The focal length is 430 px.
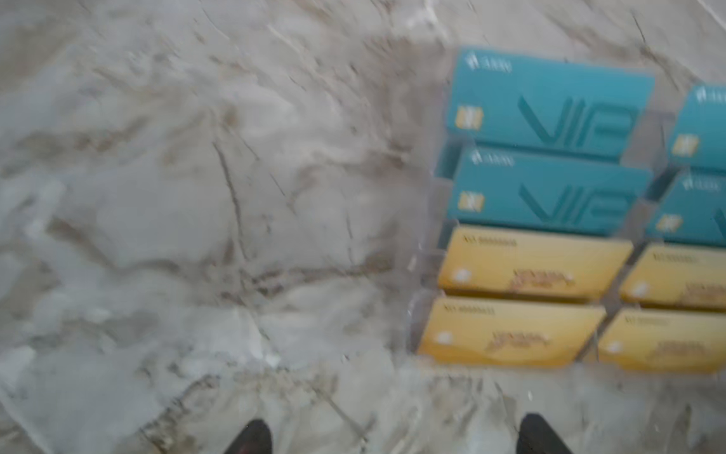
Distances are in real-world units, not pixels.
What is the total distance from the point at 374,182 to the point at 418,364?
0.101 metres

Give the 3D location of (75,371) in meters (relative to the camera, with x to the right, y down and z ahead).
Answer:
(-0.135, 0.063, 0.217)

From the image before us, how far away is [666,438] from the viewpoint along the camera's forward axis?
234mm

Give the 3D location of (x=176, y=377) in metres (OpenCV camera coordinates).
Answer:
(-0.090, 0.068, 0.220)

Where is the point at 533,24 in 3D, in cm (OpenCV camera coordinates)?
(13.2, -14.6, 31.3)

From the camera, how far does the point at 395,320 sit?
0.238m

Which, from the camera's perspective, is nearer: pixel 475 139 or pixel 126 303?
pixel 475 139

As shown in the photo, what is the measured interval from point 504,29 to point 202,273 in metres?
0.261

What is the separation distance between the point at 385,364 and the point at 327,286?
50 millimetres

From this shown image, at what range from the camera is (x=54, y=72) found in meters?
0.258

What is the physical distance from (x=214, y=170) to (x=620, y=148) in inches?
8.35

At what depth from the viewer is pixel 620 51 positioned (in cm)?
31.5

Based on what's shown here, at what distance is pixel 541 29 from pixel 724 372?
24.7 centimetres

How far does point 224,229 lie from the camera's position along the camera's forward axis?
24.3 centimetres

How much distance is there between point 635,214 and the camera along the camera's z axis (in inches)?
7.53

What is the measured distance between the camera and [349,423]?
22.1 cm

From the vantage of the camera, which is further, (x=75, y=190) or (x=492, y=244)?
(x=75, y=190)

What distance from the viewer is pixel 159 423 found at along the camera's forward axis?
21.4 cm

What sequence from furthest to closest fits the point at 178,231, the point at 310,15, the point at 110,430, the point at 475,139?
the point at 310,15
the point at 178,231
the point at 110,430
the point at 475,139

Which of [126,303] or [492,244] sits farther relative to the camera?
[126,303]

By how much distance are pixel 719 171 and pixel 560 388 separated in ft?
0.434

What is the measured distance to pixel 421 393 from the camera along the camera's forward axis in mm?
229

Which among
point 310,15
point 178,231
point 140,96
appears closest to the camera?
point 178,231
